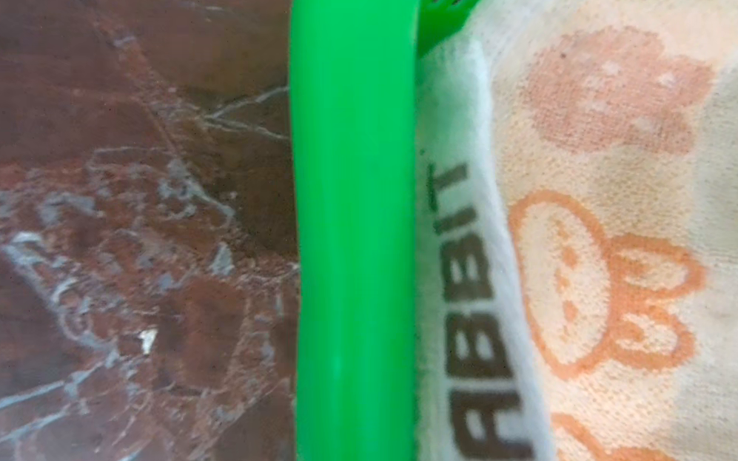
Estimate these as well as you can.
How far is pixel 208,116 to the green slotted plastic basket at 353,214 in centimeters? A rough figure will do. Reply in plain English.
10 cm or so.

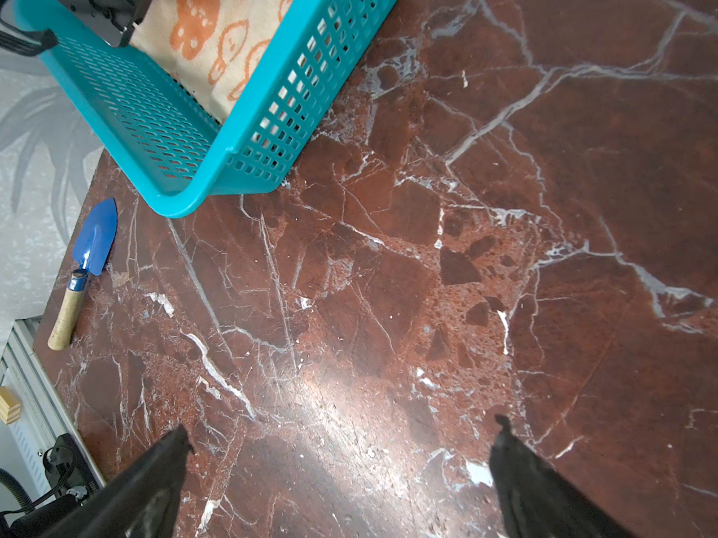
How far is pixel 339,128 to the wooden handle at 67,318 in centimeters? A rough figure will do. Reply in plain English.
43 cm or so.

